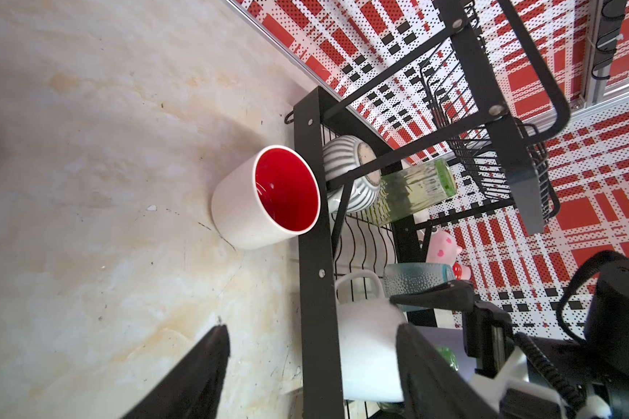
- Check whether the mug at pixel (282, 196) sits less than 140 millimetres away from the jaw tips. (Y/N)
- N.
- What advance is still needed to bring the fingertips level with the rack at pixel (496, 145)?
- 0.123 metres more.
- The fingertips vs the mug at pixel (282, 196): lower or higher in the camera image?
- The fingertips are lower in the camera image.
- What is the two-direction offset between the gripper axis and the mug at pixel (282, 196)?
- Move 0.034 metres left and 0.039 metres down.
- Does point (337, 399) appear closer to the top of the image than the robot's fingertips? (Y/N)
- N.
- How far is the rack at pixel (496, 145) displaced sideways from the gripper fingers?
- Estimate: 0.143 metres right.
